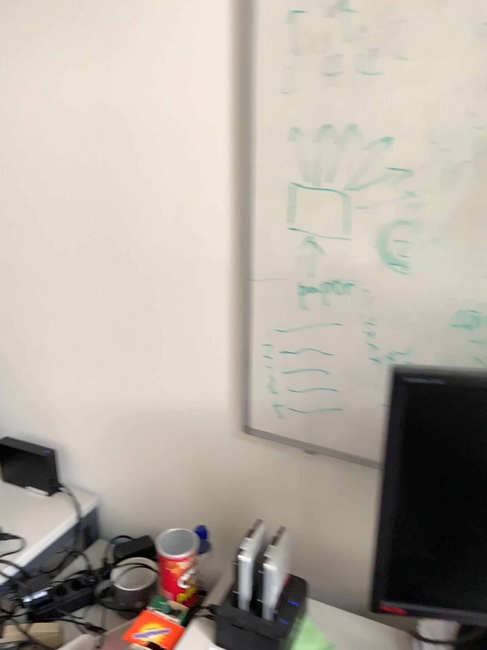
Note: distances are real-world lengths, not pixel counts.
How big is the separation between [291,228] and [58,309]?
65 centimetres

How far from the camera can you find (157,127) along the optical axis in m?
1.04

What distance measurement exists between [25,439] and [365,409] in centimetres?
100

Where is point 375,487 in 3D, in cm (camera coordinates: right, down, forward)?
(25, 32, 101)

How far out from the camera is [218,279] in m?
1.07

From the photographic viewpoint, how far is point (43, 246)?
1272mm

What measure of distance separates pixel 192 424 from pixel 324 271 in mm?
481

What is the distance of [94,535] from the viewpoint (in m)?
1.48

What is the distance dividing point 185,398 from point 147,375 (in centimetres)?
11

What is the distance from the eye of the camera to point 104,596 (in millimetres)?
1165

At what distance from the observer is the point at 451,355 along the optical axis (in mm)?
880

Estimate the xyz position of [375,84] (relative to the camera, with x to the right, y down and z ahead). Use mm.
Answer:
(203, -357, 823)

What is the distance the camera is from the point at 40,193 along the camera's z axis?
4.03 feet

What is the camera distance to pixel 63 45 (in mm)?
1090

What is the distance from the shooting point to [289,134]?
0.90 meters

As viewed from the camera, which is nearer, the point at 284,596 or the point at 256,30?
the point at 256,30

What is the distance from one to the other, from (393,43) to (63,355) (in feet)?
3.26

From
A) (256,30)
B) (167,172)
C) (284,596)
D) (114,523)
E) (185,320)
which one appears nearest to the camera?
(256,30)

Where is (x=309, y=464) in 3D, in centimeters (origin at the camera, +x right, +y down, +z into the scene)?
(14, 30, 109)

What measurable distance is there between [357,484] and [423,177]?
0.58 metres

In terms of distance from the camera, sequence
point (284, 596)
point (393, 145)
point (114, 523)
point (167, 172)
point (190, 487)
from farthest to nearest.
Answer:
point (114, 523) → point (190, 487) → point (167, 172) → point (284, 596) → point (393, 145)

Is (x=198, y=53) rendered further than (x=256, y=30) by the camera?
Yes
